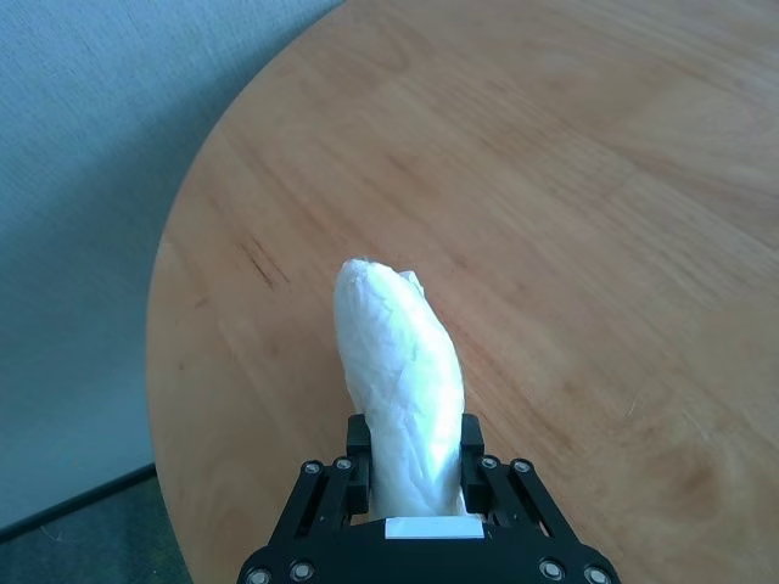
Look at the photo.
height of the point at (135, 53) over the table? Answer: It's 1.8 centimeters up.
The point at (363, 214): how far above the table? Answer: Its height is 0.0 centimeters.
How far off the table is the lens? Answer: The camera is at 20.6 centimeters.
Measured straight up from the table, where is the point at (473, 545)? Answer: Its height is 9.5 centimeters.
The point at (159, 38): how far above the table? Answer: It's 2.1 centimeters up.
